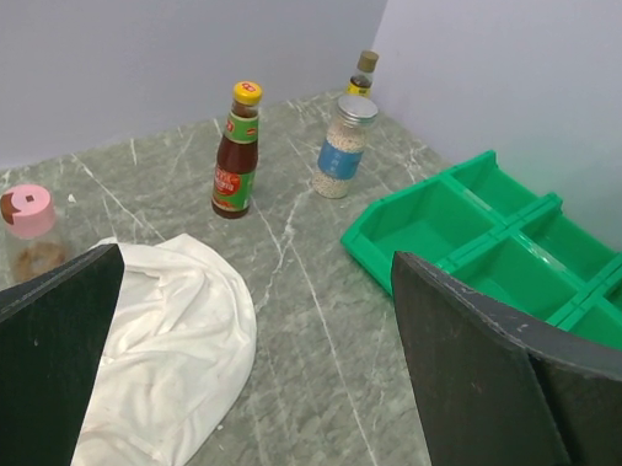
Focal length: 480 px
Only counting the approach direction, the white cloth at 180,347 is forward of the fingertip plane by twelve centimetres.
The distance between the lens and the pink-capped bottle at 37,248 is fifty centimetres.
With respect to the fingers, the white cloth at 180,347 is located on the left.
The left/right gap between the gripper fingers and the pink-capped bottle at 37,248 measures twenty-five centimetres left.
